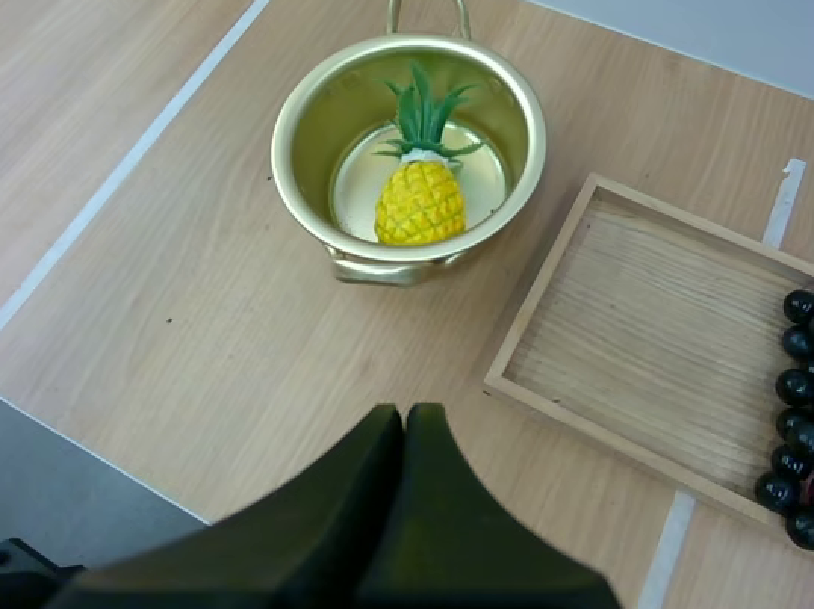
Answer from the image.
Planning a pinch grasp on the pot: how wide is it in cm? Roughly is fine.
=> 16 cm
For this image, determine the depth of the pot. I need it in cm. Roughly is fine.
=> 40 cm
How far is the pineapple near (419, 210) located from the pot near (333, 127) in cm? Roughly is fine.
=> 10 cm
How far back from the lens is the pineapple in cm? Roughly is fine.
=> 35 cm
